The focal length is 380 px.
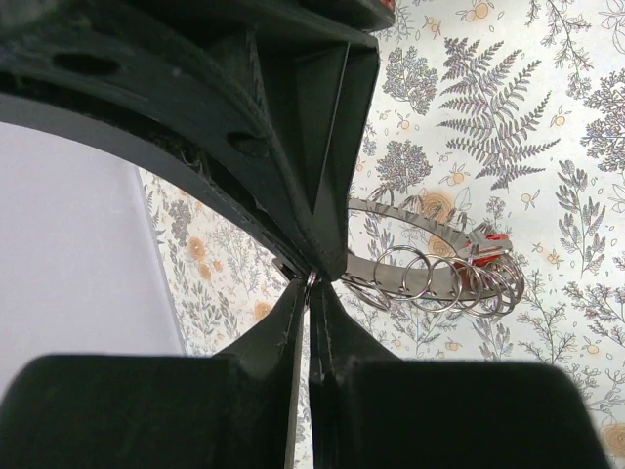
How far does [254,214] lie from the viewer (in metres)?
0.105

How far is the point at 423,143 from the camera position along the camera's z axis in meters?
0.406

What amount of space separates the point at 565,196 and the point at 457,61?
0.544 feet

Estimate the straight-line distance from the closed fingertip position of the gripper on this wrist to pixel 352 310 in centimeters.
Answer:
36.8

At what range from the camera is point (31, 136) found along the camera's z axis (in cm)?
58.7

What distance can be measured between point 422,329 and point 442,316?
3.3 centimetres

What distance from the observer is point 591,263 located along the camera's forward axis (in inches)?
13.71

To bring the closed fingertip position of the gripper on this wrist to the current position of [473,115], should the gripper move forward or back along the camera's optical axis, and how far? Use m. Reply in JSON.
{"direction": "forward", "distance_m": 0.225}

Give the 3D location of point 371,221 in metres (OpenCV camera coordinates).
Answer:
(0.069, -0.022, 0.461)

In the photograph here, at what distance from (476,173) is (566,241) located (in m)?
0.106

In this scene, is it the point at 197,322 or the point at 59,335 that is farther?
the point at 197,322

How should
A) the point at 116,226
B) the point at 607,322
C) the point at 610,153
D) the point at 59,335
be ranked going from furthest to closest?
the point at 116,226 > the point at 59,335 > the point at 607,322 > the point at 610,153

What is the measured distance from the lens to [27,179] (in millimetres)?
577

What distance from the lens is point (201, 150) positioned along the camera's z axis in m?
0.084

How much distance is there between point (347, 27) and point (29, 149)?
66.8cm

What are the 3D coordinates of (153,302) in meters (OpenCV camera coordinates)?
(-0.313, 0.122, 0.736)

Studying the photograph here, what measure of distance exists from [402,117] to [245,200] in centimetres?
35.3

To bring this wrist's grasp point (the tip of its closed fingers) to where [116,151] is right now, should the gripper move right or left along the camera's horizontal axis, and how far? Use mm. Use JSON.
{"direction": "left", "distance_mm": 40}

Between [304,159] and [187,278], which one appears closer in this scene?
[304,159]

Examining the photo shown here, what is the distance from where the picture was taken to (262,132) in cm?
7.4

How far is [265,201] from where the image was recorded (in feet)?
0.323

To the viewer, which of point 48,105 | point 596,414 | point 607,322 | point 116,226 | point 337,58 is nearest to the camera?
point 48,105

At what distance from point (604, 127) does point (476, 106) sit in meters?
0.109

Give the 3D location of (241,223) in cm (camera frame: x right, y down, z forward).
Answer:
(-2.1, -0.5, 10.9)

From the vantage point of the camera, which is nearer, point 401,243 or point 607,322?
point 607,322

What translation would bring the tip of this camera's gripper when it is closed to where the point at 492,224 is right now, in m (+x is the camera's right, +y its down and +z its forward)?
(0.186, -0.034, 0.238)

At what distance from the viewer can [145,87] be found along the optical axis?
0.059 meters
